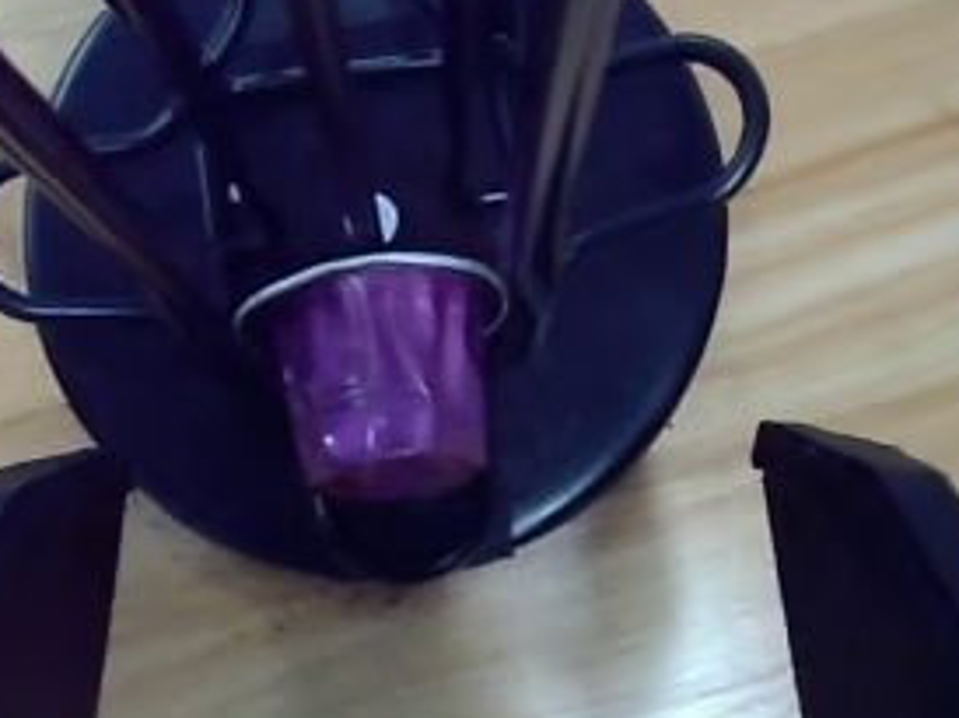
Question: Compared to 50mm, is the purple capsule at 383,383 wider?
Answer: Nope

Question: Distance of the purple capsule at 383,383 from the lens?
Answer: The camera is 5.1in from the purple capsule at 383,383.

